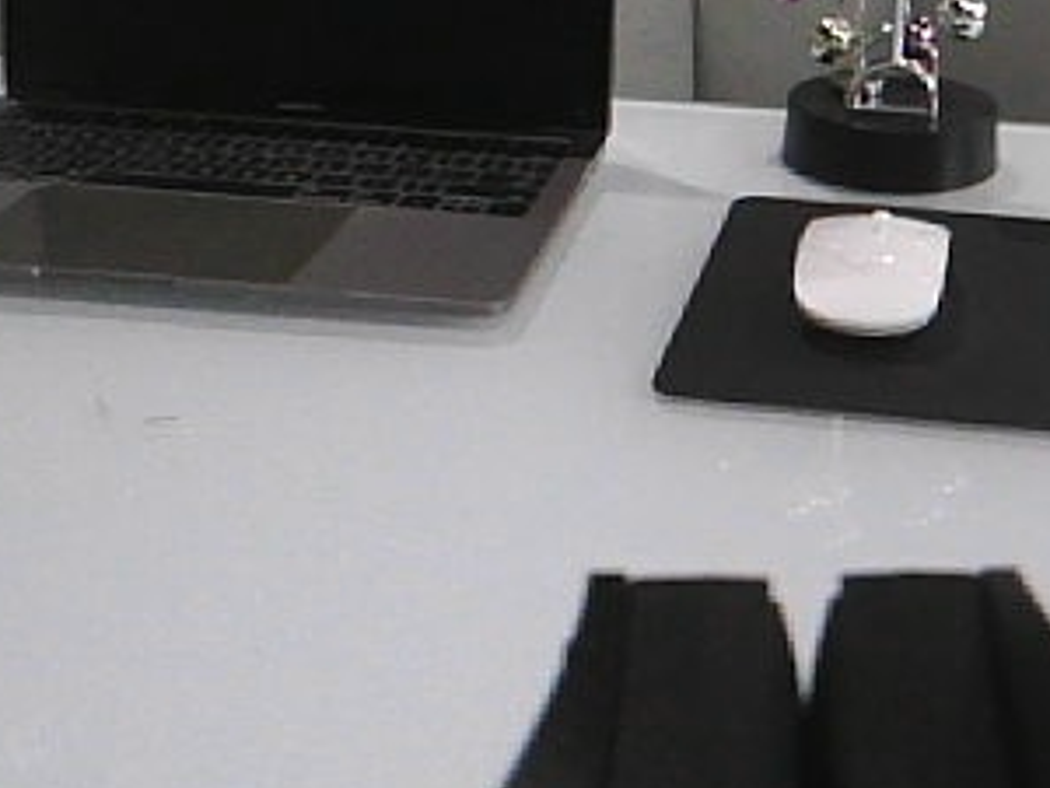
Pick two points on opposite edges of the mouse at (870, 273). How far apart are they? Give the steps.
Physical size ≈ 5.6 cm
Edges: (796, 273), (943, 273)
Size in the image = 943 - 796 = 147 px
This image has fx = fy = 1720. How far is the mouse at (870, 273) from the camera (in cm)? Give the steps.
Distance from the camera = focal length × physical size / size in the image = 1720 × 5.6 / 147 = 65.5 cm
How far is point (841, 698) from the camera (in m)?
0.103
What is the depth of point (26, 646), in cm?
45.7
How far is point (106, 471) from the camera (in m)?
0.543
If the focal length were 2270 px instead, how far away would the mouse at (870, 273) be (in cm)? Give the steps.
Distance from the camera = focal length × physical size / size in the image = 2270 × 5.6 / 147 = 86.5 cm
